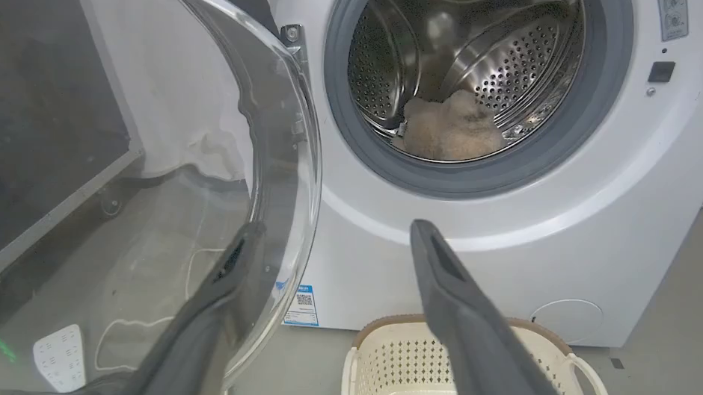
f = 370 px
measured depth of the spot at pixel <494, 160> = 0.534 metres
estimated depth of the spot at pixel <365, 266> = 0.587 metres
the spot at pixel <532, 287> z distance from camera = 0.561 metres
